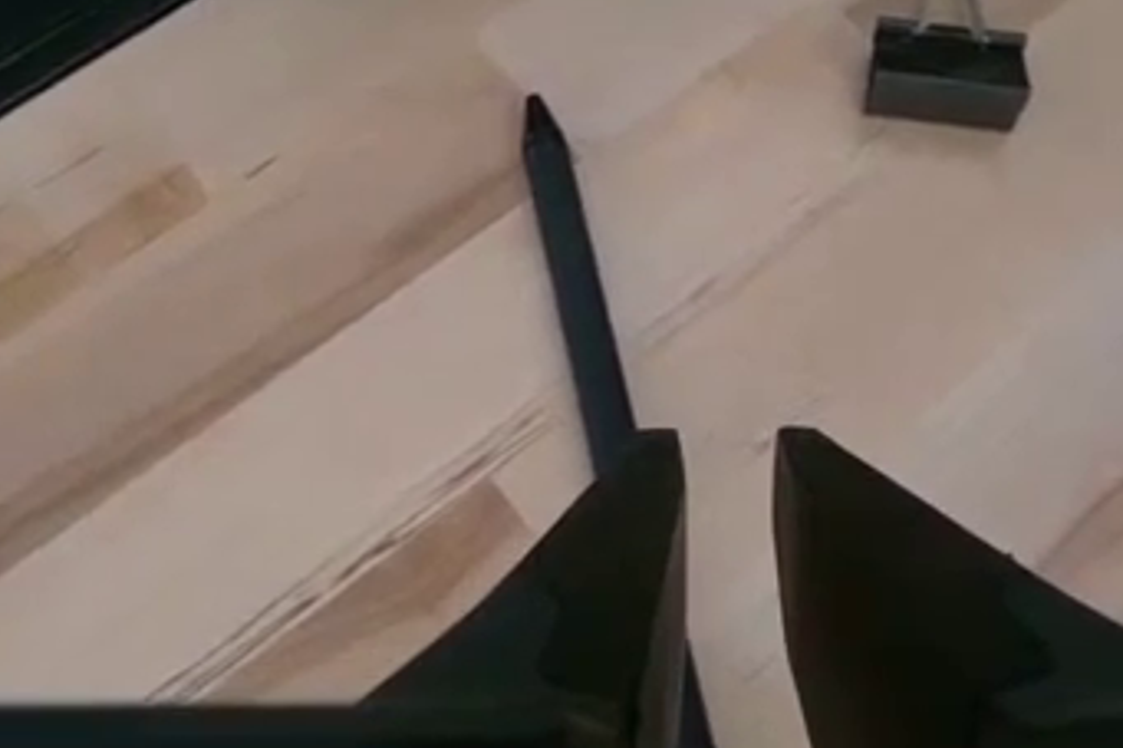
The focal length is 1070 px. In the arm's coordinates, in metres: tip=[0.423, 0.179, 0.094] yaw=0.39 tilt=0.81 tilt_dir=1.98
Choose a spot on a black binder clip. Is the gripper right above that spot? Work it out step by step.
Black binder clip: pixel (943, 70)
Spot straight below the gripper: (705, 613)
Gap right in the picture: about 0.053 m
Gap up in the picture: about 0.107 m
Picture right, in the arm's axes = (cos(yaw), sin(yaw)) = (cos(0.39), sin(0.39)) = (0.925, 0.380)
Picture up, in the arm's axes = (-sin(yaw), cos(yaw)) = (-0.380, 0.925)
Move = gap right * picture right + gap up * picture up = 0.053 * (0.925, 0.380) + 0.107 * (-0.380, 0.925) = (0.008, 0.119) m
New position = tip + move = (0.423, 0.179) + (0.008, 0.119) = (0.431, 0.298) m
Length of the move = sqrt(0.008^2 + 0.119^2) = 0.119 m
Lined up (within 0.02 m)? 0.119 >= 0.02, so no
